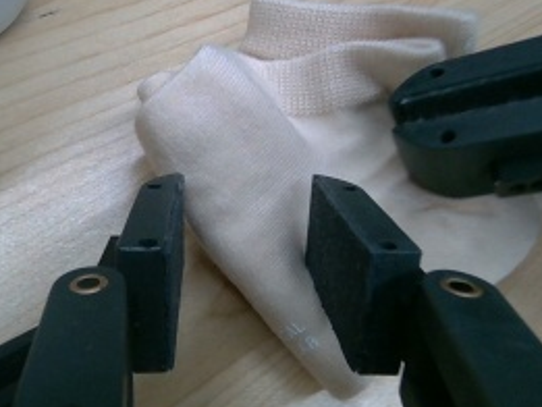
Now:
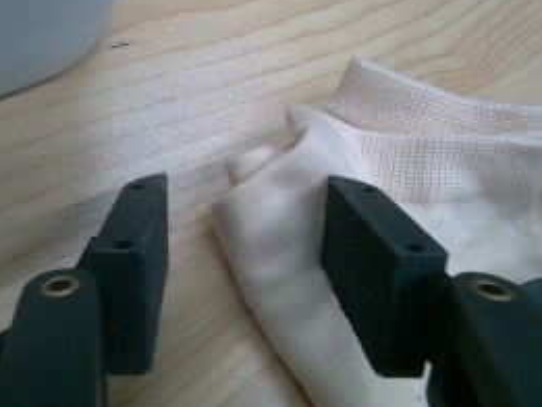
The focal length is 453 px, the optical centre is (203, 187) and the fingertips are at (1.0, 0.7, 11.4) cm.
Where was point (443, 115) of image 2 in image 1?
[340, 29]
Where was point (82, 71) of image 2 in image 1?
[13, 39]
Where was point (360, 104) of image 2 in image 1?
[266, 37]
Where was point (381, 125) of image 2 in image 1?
[287, 52]
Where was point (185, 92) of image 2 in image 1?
[111, 46]
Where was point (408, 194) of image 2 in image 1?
[314, 108]
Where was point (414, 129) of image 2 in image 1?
[316, 49]
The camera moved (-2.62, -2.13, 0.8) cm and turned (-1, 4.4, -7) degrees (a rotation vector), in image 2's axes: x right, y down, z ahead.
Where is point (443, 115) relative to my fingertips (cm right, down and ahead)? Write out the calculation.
Same point in image 1: (340, 29)
Lens distortion: small
With the camera's turn undone = (340, 29) rotated by (1, -4.4, 7) degrees = (322, 39)
Shift in x = 322 − 443 = -121 px
Pixels from centre = 322 − 203 = 119 px
Depth = (focal length × move right − pixels from centre × move ahead) ÷ shift = (453 × (-2.62) − 119 × 0.8) ÷ (-121) = (-1186.86 − 95.2) ÷ (-121) = -1282.06 ÷ (-121) = 10.6 cm
Right of the camera = (x − centre x) × depth ÷ focal length = (443 − 203) × 10.6 ÷ 453 = 5.6 cm
Down from the camera = (y − centre y) × depth ÷ focal length = (115 − 187) × 10.6 ÷ 453 = -1.7 cm
Offset = (right, down, depth) − fingertips = (5.6, -1.7, 10.6) − (1.0, 0.7, 11.4) = (4.6, -2.4, -0.8) cm
Would closing now pinch that exact spot? no
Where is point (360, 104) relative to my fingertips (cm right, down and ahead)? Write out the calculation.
Same point in image 1: (266, 37)
Lens distortion: small
With the camera's turn undone = (266, 37) rotated by (1, -4.4, 7) degrees = (249, 36)
Shift in x = 249 − 360 = -111 px
Pixels from centre = 249 − 203 = 46 px
Depth = (focal length × move right − pixels from centre × move ahead) ÷ shift = (453 × (-2.62) − 46 × 0.8) ÷ (-111) = (-1186.86 − 36.8) ÷ (-111) = -1223.66 ÷ (-111) = 11.0 cm
Right of the camera = (x − centre x) × depth ÷ focal length = (360 − 203) × 11.0 ÷ 453 = 3.8 cm
Down from the camera = (y − centre y) × depth ÷ focal length = (104 − 187) × 11.0 ÷ 453 = -2.0 cm
Offset = (right, down, depth) − fingertips = (3.8, -2.0, 11.0) − (1.0, 0.7, 11.4) = (2.8, -2.7, -0.4) cm
Would closing now pinch that exact spot? no
